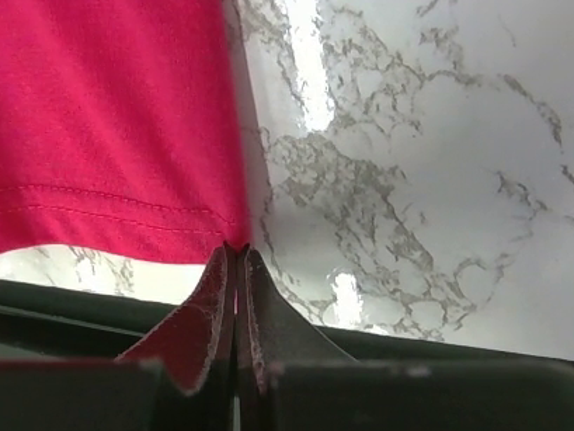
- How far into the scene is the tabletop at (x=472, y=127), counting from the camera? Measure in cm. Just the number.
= 11.5
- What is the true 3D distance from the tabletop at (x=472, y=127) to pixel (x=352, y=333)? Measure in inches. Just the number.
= 2.7
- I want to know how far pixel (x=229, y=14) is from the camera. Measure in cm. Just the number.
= 12.1
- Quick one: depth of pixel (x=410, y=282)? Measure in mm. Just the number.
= 141
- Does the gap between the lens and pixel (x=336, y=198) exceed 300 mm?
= no
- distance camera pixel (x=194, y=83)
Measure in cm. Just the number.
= 12.4
